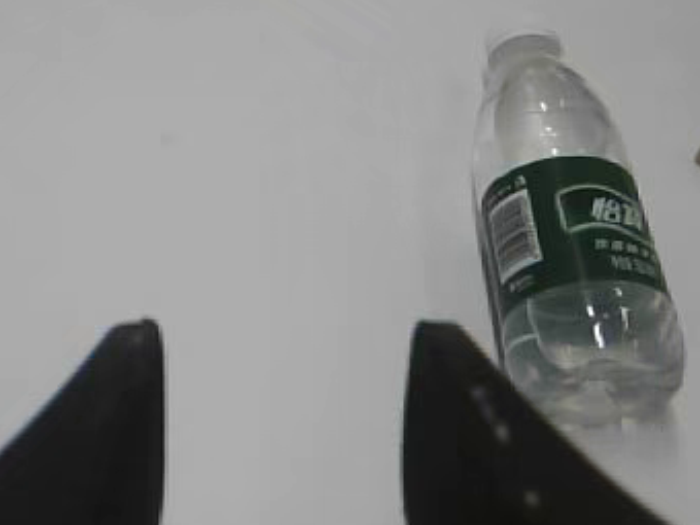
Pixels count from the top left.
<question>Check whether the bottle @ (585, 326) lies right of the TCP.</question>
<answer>yes</answer>
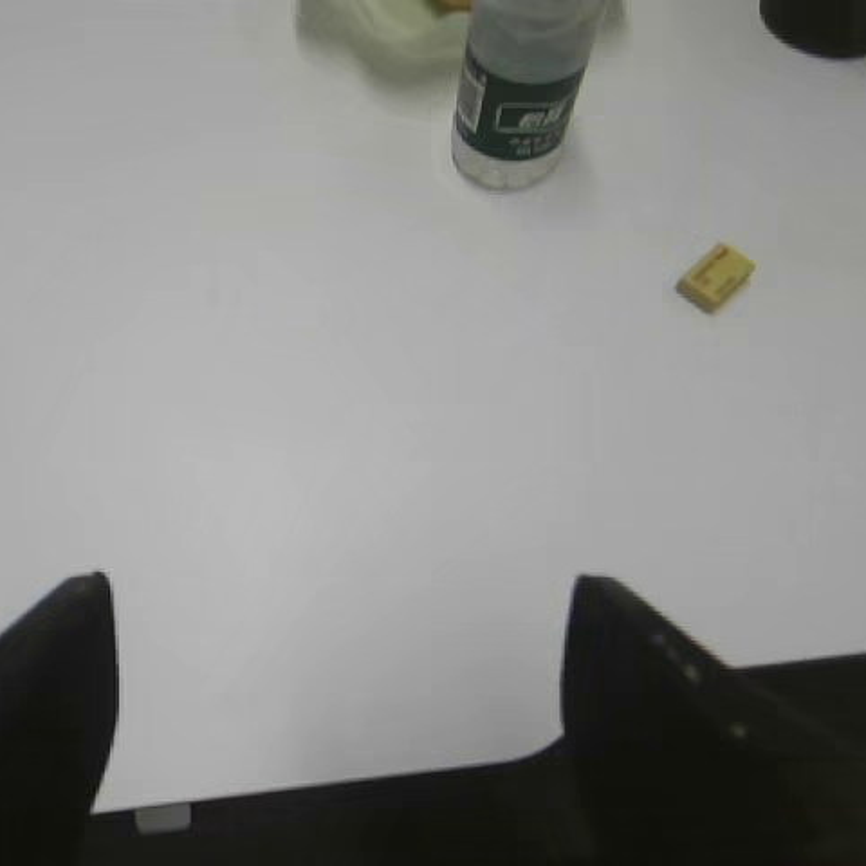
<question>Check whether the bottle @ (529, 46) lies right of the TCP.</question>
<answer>yes</answer>
